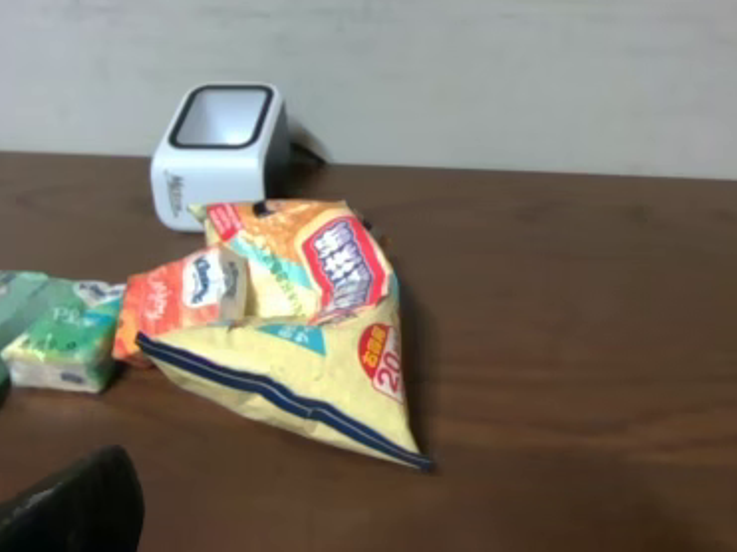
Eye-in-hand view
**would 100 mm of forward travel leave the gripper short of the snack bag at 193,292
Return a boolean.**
True

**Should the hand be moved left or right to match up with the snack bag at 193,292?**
Left.

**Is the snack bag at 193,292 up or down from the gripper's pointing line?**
Down.

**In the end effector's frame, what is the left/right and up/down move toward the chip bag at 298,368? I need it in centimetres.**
Left by 6.8 cm, down by 8.7 cm.

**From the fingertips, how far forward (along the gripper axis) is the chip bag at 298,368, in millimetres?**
161 mm.

